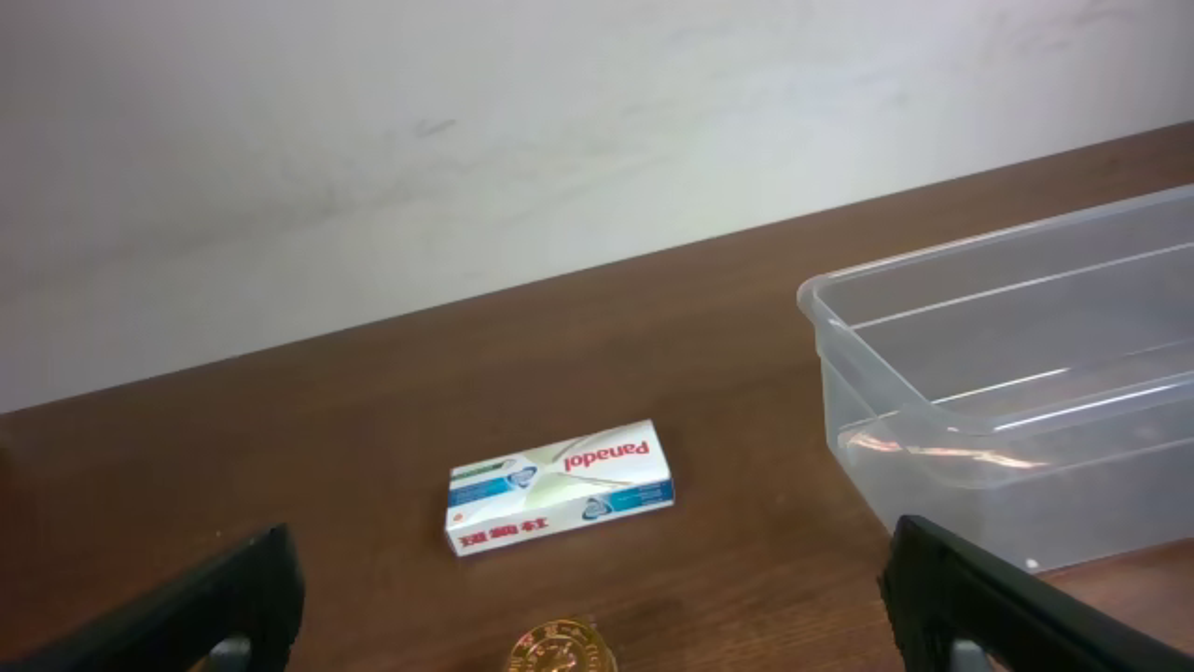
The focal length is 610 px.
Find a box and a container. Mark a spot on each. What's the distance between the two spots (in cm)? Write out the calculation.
Box: pixel (583, 482), depth ~ 32.6 cm
Container: pixel (1004, 338), depth ~ 33.1 cm
Offset in the image plane ~ 24.5 cm
Depth offset = 33.1 - 32.6 = 0.5 cm
Distance = sqrt(offset in the image plane**2 + depth offset**2) = sqrt(24.5**2 + 0.5**2) = 24.5 cm
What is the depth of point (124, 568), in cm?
38.3
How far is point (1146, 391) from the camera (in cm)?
20.6
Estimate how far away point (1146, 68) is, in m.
0.622
